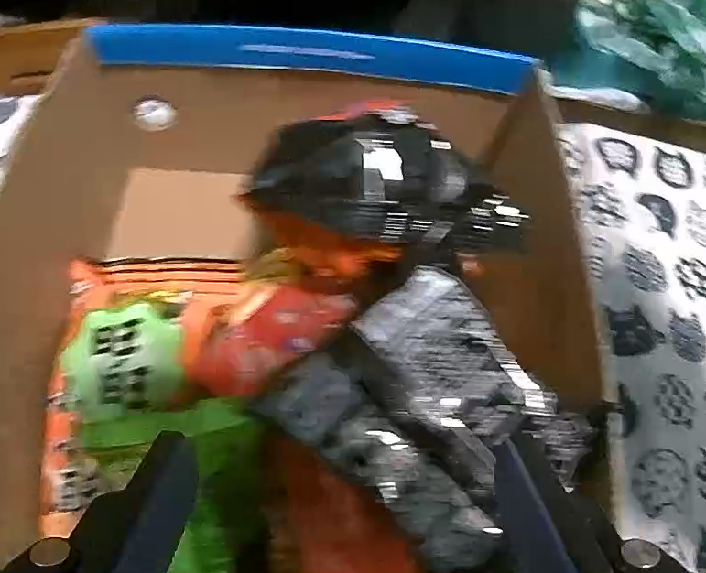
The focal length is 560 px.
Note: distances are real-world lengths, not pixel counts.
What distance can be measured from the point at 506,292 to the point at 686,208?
19.6 centimetres

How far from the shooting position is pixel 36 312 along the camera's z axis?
0.695ft

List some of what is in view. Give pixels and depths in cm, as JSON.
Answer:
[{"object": "crinkly green foil snack bag", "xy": [222, 556], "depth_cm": 17.0}, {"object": "blue-rimmed cardboard box", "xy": [296, 50], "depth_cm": 24.7}]

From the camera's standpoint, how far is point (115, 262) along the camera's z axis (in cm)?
25.0

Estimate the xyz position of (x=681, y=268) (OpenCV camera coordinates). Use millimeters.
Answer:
(220, -13, 331)

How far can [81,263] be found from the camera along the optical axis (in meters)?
0.25

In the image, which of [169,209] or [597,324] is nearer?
[597,324]

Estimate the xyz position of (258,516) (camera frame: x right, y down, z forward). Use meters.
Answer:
(-0.033, 0.081, 0.184)

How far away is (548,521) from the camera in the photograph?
3.13 inches

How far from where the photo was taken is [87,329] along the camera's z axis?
229mm

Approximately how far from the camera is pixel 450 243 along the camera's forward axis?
19.3cm

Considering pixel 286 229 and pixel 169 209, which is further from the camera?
pixel 169 209

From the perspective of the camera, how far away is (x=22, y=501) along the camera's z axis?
190 millimetres

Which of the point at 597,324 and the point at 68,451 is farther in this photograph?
the point at 68,451

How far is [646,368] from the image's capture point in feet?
0.93

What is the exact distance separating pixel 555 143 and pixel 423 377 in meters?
0.13

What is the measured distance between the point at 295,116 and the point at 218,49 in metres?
0.05

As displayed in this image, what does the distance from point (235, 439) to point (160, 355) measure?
0.205ft
